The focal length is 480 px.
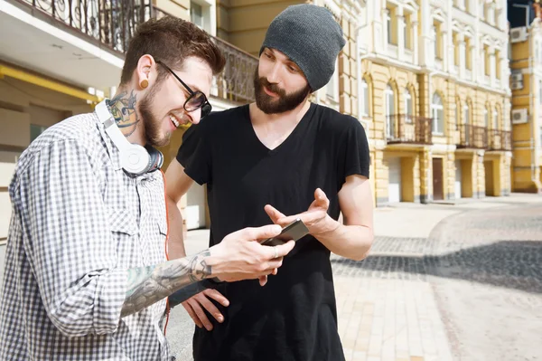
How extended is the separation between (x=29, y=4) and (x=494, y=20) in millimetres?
33894

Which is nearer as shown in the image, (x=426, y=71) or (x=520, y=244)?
(x=520, y=244)

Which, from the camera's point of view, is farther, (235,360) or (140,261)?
(235,360)

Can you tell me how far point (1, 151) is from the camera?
7508 mm

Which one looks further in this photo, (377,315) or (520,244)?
(520,244)

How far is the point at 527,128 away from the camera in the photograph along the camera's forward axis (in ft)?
118

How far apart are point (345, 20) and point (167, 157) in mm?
10430

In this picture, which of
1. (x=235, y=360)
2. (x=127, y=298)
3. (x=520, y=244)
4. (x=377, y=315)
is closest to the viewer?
(x=127, y=298)

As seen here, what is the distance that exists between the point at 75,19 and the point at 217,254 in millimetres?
7717

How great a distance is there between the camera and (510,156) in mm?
34469

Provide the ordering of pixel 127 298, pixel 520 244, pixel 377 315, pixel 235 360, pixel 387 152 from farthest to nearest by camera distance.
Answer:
1. pixel 387 152
2. pixel 520 244
3. pixel 377 315
4. pixel 235 360
5. pixel 127 298

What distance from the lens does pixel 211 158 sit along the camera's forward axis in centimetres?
183

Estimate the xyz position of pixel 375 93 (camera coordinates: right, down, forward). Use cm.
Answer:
(498, -414, 2302)

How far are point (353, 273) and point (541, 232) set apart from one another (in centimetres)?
780

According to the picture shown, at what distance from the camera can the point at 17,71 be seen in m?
6.57

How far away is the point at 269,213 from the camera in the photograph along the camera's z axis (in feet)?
4.80

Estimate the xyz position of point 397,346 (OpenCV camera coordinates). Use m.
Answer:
(1.18, 1.55, 4.49)

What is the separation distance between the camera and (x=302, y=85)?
1.76m

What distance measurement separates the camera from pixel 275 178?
1717 millimetres

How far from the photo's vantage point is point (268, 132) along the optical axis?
5.91 ft

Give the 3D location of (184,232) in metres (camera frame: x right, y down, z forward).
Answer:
(-1.99, 1.19, 11.11)

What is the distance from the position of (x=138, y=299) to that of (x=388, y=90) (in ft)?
80.8

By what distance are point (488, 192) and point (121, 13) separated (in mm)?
31667
